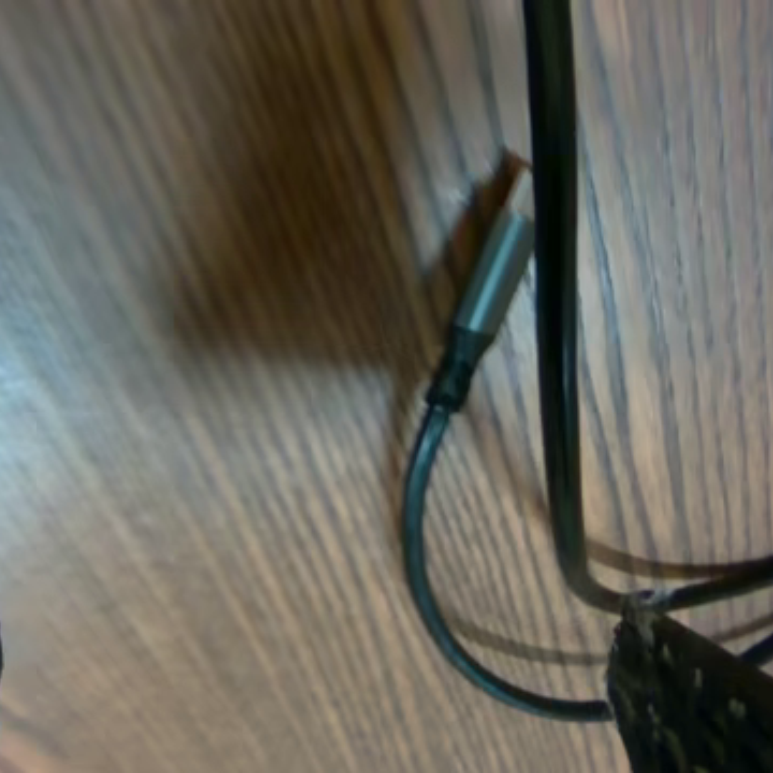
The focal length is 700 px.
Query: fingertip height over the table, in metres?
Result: 0.051 m
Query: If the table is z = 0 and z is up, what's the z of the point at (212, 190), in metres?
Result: 0.000 m
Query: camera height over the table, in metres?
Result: 0.117 m
